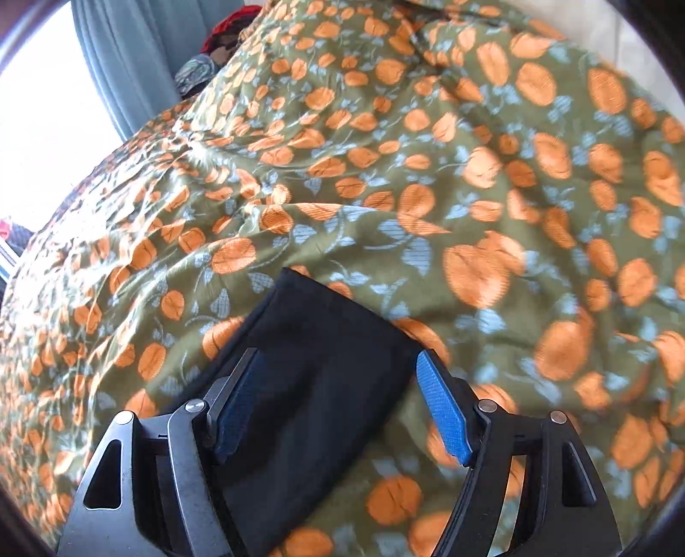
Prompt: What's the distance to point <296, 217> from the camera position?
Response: 0.235 m

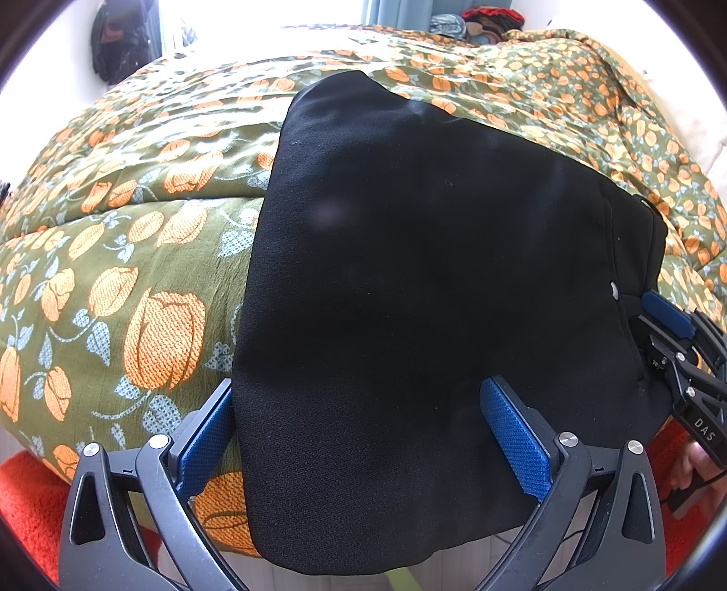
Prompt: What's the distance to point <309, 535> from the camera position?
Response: 0.064 m

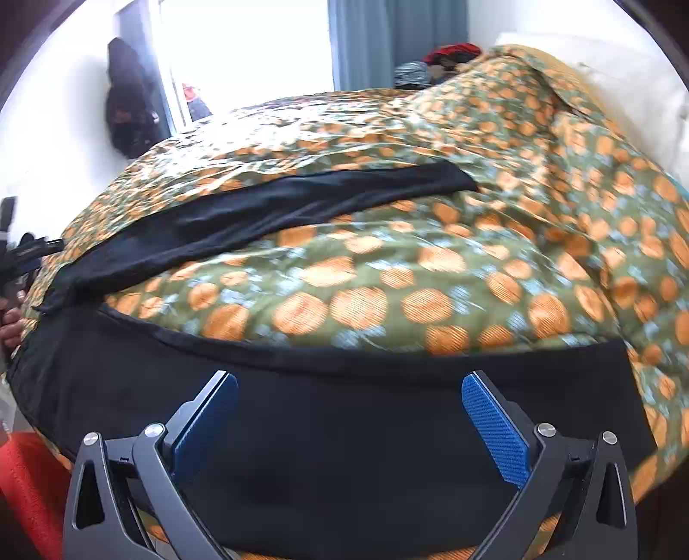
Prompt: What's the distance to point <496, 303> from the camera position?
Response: 0.213 m

